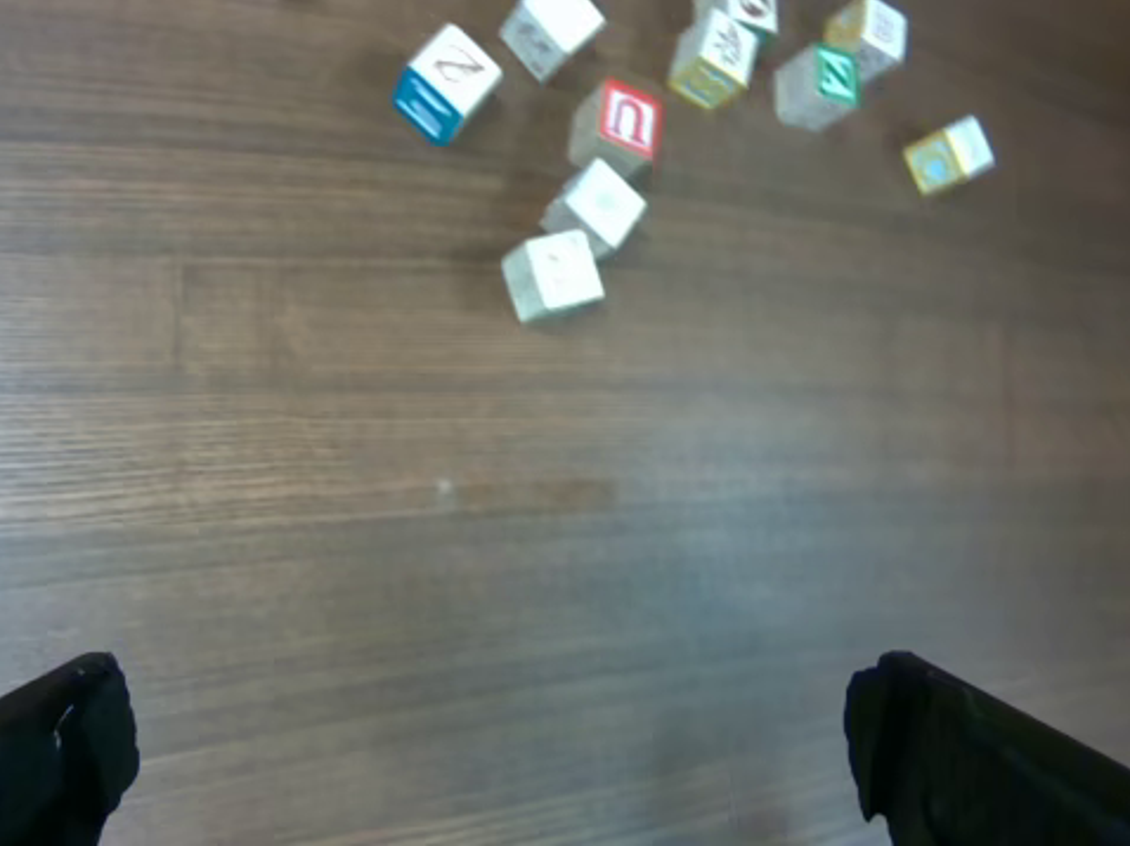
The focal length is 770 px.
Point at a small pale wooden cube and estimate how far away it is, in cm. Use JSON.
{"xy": [551, 275], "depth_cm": 32.5}
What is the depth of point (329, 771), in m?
0.30
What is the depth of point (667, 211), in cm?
39.0
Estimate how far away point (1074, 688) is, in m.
0.47
